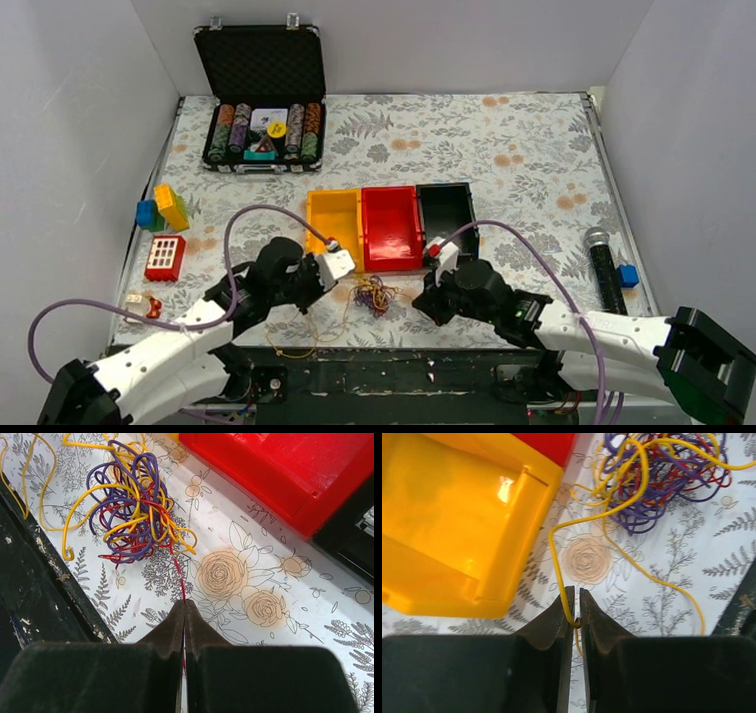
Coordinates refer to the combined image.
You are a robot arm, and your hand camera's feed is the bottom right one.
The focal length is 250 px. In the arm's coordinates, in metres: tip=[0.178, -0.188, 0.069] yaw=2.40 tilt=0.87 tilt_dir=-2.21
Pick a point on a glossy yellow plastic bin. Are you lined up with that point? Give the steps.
Glossy yellow plastic bin: at (445, 523)
Where the gripper would land, going straight down: (585, 585)
Offset right in the image ≈ -0.126 m
Offset up in the image ≈ 0.052 m
Image right, in the arm's axes = (cos(yaw), sin(yaw)) = (cos(2.40), sin(2.40)) = (-0.737, 0.675)
Image up, in the arm's axes = (-sin(yaw), cos(yaw)) = (-0.675, -0.737)
Move = offset right × image right + offset up × image up = -0.126 × (-0.737, 0.675) + 0.052 × (-0.675, -0.737) = (0.058, -0.123) m
Target = tip + move = (0.178, -0.188) + (0.058, -0.123) = (0.236, -0.311) m
Length of the move = √(0.058² + (-0.123)²) = 0.136 m
Lined up (within 0.02 m)? 0.136 ≥ 0.02, so no
